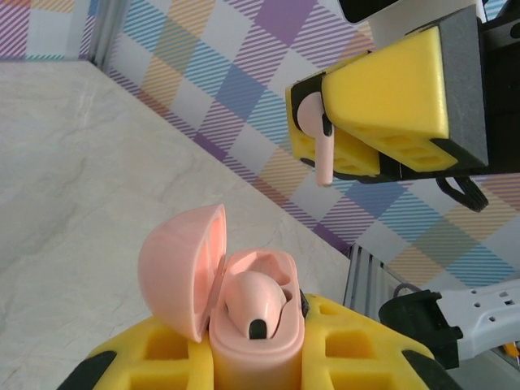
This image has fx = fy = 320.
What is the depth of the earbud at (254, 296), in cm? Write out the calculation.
Actual span ≈ 1.3 cm
Opposite edges: (242, 333), (263, 274)
Span in pixels = sqrt((263 - 242)^2 + (333 - 274)^2) = 63 px
Distance from the camera = focal length * actual span / span in pixels = 320 * 1.3 / 63 = 6.6 cm
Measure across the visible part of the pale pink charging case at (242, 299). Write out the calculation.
Actual span ≈ 3.3 cm
Opposite edges: (152, 312), (299, 291)
Span in pixels = sqrt((299 - 152)^2 + (312 - 291)^2) = 148 px
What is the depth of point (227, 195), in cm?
59.3
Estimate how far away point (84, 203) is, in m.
0.41
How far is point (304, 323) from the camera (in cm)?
6.7
